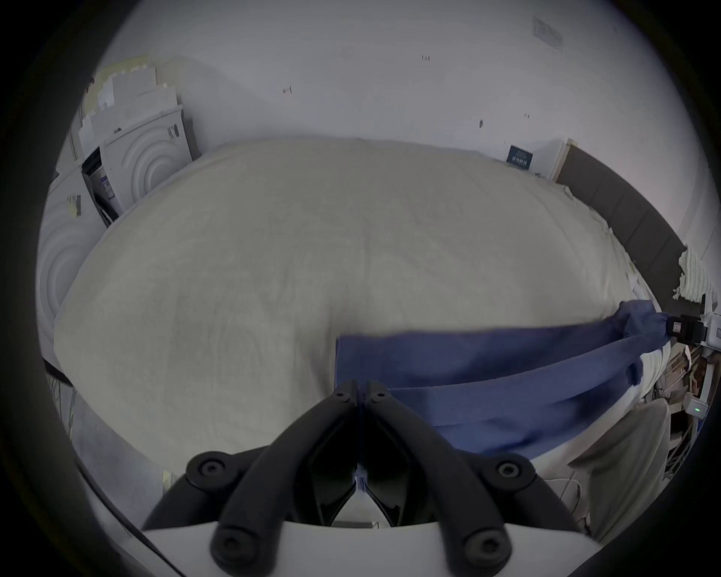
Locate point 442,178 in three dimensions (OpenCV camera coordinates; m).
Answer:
(0.227, -0.309, 0.514)

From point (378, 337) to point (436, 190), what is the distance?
15.87 inches

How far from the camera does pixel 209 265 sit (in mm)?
273

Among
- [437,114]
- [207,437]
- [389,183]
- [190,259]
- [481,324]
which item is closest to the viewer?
[207,437]

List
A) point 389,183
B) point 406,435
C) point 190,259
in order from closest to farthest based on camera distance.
1. point 406,435
2. point 190,259
3. point 389,183

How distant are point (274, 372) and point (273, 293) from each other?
0.099m

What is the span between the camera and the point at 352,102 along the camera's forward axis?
757 millimetres

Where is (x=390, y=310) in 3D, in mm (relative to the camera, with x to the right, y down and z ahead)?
(34, 24, 244)

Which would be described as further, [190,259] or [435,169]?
[435,169]

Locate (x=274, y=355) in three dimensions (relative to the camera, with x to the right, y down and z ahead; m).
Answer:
(-0.089, 0.068, 0.201)

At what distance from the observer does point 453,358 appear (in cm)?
20.3

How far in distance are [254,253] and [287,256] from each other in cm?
5.5

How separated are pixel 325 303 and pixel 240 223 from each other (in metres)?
0.245

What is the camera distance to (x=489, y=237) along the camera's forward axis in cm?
35.1

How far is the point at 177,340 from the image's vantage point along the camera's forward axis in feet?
0.641

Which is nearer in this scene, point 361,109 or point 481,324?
point 481,324

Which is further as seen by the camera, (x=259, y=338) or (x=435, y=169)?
(x=435, y=169)

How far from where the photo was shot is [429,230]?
1.128 feet

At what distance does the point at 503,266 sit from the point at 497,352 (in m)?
0.170

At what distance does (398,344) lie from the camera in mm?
213

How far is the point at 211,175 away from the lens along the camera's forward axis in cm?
51.1

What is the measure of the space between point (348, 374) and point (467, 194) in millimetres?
503

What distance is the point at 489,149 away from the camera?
33.87 inches
